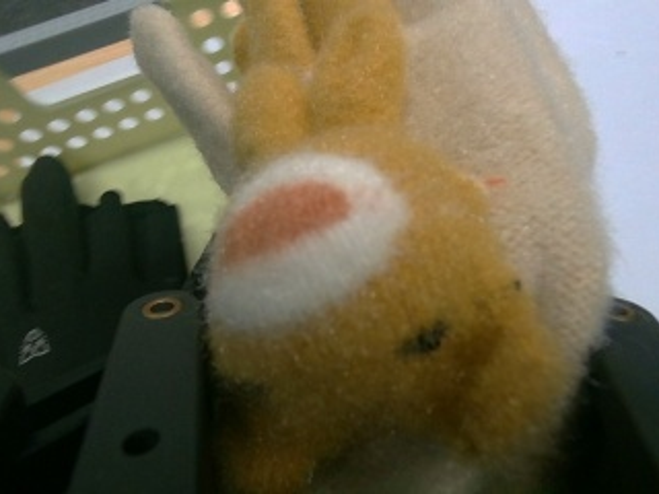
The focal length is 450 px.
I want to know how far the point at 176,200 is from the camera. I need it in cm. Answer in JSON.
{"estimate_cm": 24.6}
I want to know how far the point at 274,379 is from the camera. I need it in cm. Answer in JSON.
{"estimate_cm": 6.2}
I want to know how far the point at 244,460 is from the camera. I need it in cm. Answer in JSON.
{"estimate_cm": 6.8}
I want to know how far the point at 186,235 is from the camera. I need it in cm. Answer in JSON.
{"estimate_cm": 23.9}
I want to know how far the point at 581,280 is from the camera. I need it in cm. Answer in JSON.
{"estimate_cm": 6.3}
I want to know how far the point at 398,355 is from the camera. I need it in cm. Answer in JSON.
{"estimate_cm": 6.0}
